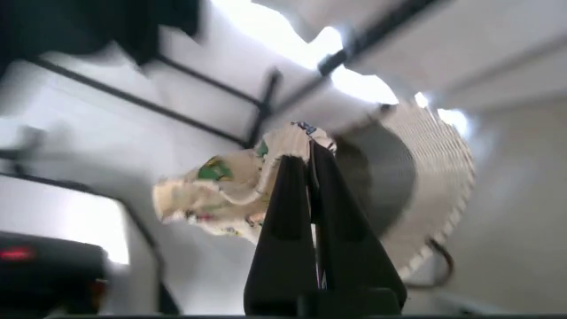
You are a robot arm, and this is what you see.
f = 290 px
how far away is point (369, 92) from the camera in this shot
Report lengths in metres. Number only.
1.060
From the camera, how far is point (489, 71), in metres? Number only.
0.798
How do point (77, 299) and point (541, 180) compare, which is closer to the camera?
point (77, 299)
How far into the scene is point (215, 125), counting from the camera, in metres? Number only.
0.874
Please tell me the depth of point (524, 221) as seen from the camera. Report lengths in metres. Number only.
0.979
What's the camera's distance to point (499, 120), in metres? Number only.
1.172
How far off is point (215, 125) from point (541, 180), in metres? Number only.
1.123
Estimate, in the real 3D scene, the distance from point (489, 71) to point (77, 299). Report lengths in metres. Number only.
1.108
